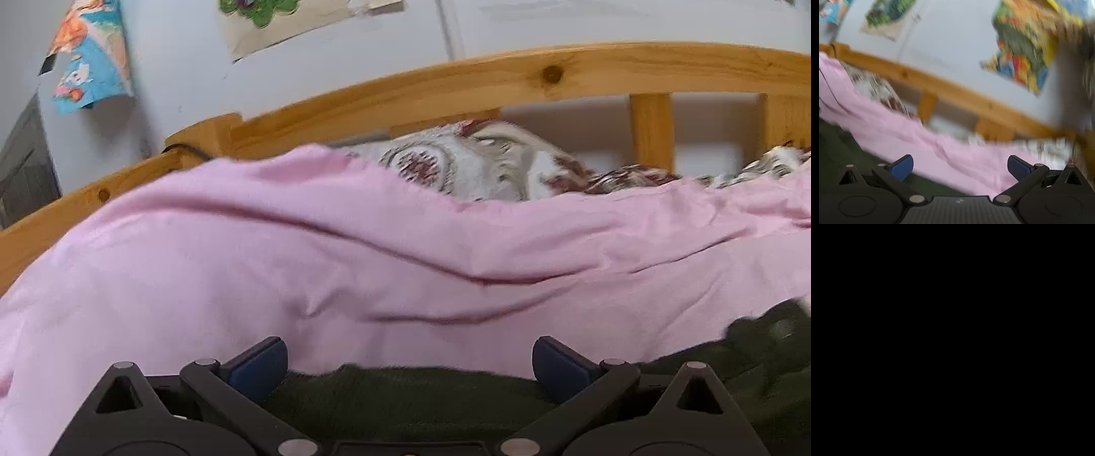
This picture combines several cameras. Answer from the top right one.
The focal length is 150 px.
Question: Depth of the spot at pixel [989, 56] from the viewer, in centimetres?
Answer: 46.7 centimeters

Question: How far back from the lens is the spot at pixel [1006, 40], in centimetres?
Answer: 44.9 centimeters

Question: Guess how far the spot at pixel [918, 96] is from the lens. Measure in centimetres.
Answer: 46.7 centimeters

